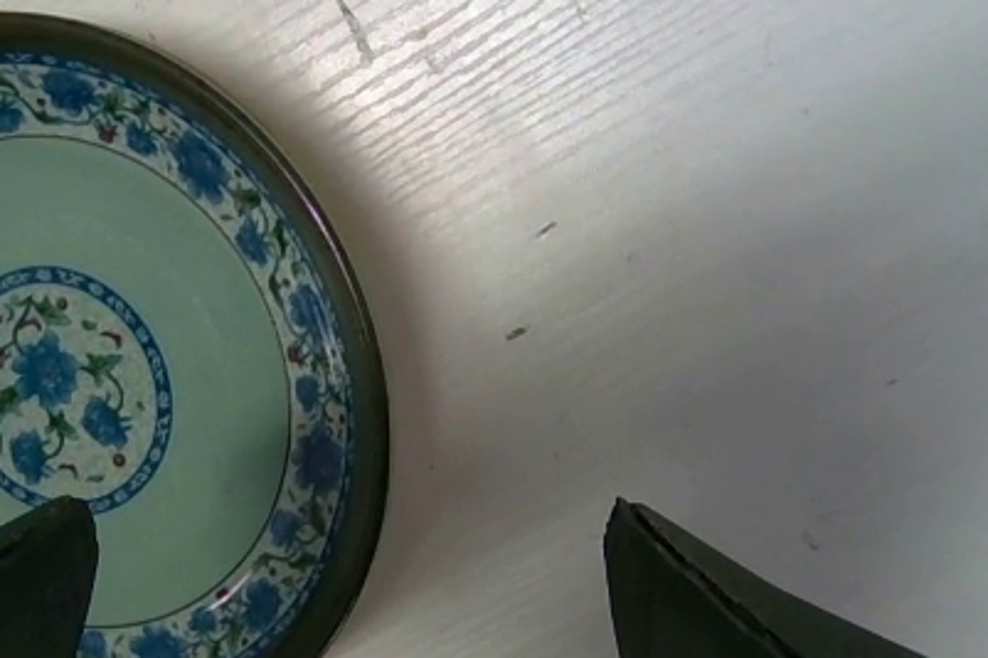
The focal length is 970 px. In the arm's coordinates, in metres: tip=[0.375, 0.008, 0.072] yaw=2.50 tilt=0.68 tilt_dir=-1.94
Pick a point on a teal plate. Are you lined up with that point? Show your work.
Teal plate: at (25, 269)
Going straight down, the gripper lands at: (389, 473)
Offset right in the picture ~ -0.079 m
Offset up in the picture ~ 0.034 m
Picture right, in the arm's axes = (cos(yaw), sin(yaw)) = (cos(2.50), sin(2.50)) = (-0.801, 0.598)
Picture up, in the arm's axes = (-sin(yaw), cos(yaw)) = (-0.598, -0.801)
Move = offset right * picture right + offset up * picture up = -0.079 * (-0.801, 0.598) + 0.034 * (-0.598, -0.801) = (0.043, -0.074) m
Goal = tip + move = (0.375, 0.008) + (0.043, -0.074) = (0.418, -0.066) m
Length of the move = sqrt(0.043**2 + (-0.074)**2) = 0.086 m
Lined up (within 0.02 m)? 0.086 >= 0.02, so no
